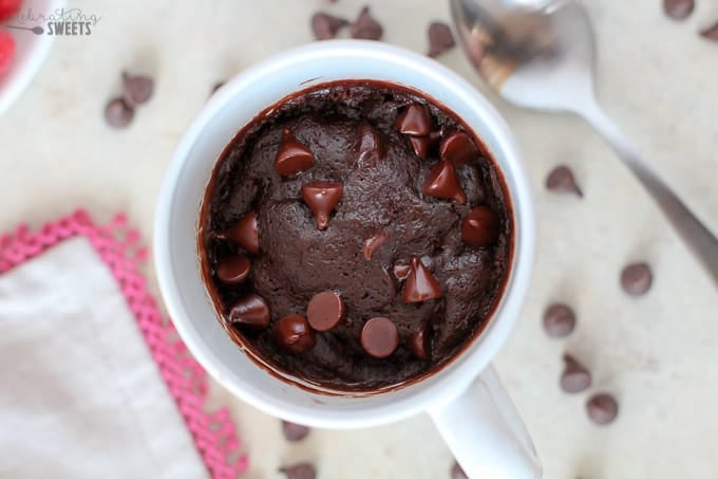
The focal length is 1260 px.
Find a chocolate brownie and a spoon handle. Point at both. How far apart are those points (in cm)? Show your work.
Chocolate brownie: at (356, 235), depth ~ 29.3 cm
Spoon handle: at (659, 192), depth ~ 33.8 cm
Difference in the image plane ~ 8.2 cm
Depth difference = 33.8 - 29.3 = 4.5 cm
Total distance = sqrt(difference in the image plane**2 + depth difference**2) = sqrt(8.2**2 + 4.5**2) = 9.4 cm
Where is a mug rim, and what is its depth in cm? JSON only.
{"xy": [498, 316], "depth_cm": 28.1}
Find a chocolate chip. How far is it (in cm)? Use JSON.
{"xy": [322, 200], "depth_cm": 28.8}
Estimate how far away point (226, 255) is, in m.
0.301
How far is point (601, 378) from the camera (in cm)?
35.6
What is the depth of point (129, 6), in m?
0.359
